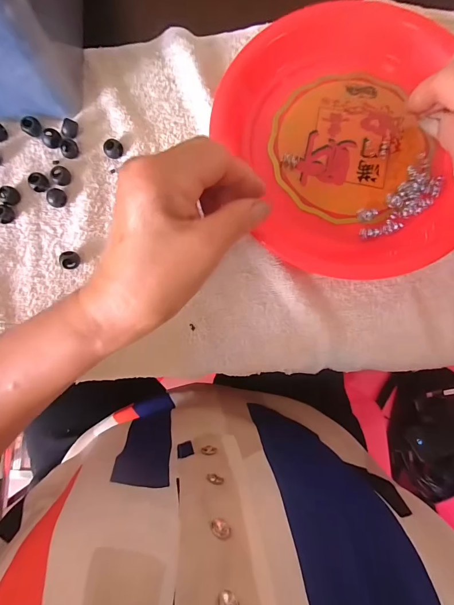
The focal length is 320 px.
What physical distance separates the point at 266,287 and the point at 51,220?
0.629ft

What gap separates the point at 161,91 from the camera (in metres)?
0.292

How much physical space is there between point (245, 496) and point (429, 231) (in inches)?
9.65

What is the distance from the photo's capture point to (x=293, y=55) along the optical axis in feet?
0.926

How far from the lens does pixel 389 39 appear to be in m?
0.279

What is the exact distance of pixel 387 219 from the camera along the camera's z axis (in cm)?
27.0

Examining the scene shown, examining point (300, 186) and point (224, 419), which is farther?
point (224, 419)

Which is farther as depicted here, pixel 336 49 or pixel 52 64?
pixel 336 49

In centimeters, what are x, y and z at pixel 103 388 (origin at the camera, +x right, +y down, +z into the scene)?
(-17.6, 12.2, 46.3)

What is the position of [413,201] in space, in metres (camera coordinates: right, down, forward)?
(0.156, -0.085, 0.271)

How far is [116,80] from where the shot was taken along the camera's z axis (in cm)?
29.1

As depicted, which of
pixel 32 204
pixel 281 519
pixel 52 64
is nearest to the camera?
pixel 281 519

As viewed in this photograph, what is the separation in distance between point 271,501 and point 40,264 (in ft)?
0.834

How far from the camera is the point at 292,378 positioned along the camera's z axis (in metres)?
0.465

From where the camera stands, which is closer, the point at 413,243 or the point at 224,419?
the point at 413,243

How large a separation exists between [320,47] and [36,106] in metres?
0.250

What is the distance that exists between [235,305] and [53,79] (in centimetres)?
22.2

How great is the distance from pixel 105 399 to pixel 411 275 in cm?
41.6

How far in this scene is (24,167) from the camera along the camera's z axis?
0.927ft

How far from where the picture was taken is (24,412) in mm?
193

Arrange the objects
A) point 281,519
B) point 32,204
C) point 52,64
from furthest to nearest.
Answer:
point 32,204
point 52,64
point 281,519

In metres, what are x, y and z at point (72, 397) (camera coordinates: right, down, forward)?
(-0.206, 0.126, 0.432)

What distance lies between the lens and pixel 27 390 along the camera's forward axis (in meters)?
0.178
